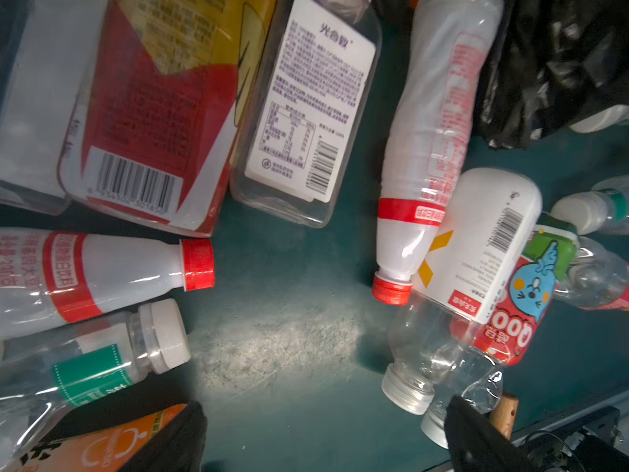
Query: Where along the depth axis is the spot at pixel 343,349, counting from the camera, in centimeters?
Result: Estimated at 23.2 centimeters.
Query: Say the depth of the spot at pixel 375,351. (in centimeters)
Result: Roughly 24.2 centimeters.
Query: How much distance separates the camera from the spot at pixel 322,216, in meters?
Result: The spot at pixel 322,216 sits about 0.168 meters away.
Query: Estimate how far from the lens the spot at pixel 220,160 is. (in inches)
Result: About 5.1 inches from the camera.
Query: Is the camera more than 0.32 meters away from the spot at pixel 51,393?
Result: No.
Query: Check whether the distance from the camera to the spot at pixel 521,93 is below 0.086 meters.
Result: No.
